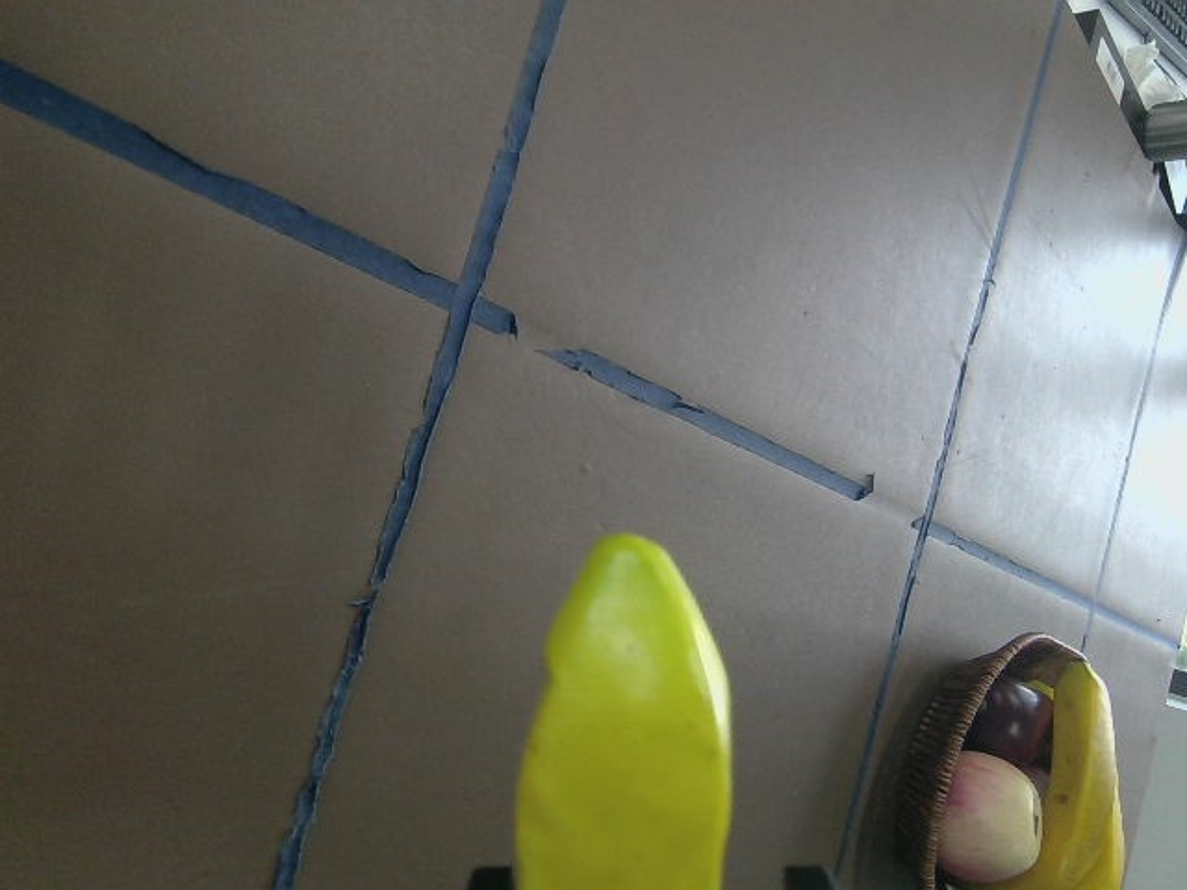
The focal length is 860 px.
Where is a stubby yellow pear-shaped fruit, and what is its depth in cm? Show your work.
Pixel: (624, 779)
Opposite edges: (538, 712), (727, 712)
Size in pixels = 727 − 538 = 189 px
Actual size ≈ 3.0 cm
Depth = focal length × actual size / size in pixels = 860 × 3.0 / 189 = 13.7 cm
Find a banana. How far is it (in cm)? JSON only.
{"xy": [1082, 857], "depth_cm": 57.7}
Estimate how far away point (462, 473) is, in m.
0.318
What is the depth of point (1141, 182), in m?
0.789
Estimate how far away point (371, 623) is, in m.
0.300
